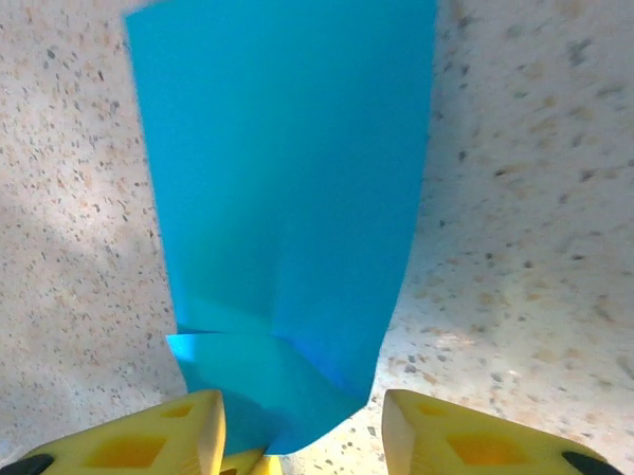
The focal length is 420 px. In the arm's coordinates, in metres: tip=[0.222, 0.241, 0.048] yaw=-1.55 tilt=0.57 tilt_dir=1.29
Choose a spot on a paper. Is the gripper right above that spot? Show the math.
Paper: at (285, 110)
Where the gripper would land: (368, 341)
Offset right in the picture ≈ -0.027 m
Offset up in the picture ≈ 0.067 m
Picture right, in the arm's axes = (cos(yaw), sin(yaw)) = (cos(-1.55), sin(-1.55)) = (0.021, -1.000)
Picture up, in the arm's axes = (-sin(yaw), cos(yaw)) = (1.000, 0.021)
Move = offset right × picture right + offset up × picture up = -0.027 × (0.021, -1.000) + 0.067 × (1.000, 0.021) = (0.066, 0.028) m
Goal = tip + move = (0.222, 0.241) + (0.066, 0.028) = (0.288, 0.269) m
Length of the move = √(0.066² + 0.028²) = 0.072 m
Lined up (within 0.02 m)? 0.072 ≥ 0.02, so no
